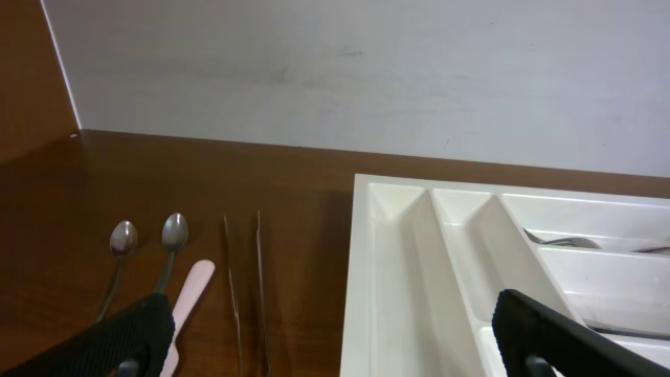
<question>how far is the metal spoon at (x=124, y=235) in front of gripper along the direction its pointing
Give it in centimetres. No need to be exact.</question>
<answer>Still 23 centimetres.</answer>
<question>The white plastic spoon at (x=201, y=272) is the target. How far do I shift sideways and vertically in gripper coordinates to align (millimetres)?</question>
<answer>It's 133 millimetres to the left and 148 millimetres down in the gripper's frame.</answer>
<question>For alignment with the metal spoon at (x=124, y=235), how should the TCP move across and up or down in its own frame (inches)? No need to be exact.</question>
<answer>To line the gripper up with the metal spoon at (x=124, y=235) in its own frame, it should move 9 inches to the left and 5 inches down.</answer>
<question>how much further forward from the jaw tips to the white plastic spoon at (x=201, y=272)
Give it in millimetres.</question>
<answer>That'd be 192 millimetres.</answer>
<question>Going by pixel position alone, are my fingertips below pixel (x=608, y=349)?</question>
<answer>No.</answer>
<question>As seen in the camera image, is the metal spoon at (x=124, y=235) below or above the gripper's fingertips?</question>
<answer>In the camera image, the metal spoon at (x=124, y=235) is above the gripper's fingertips.</answer>
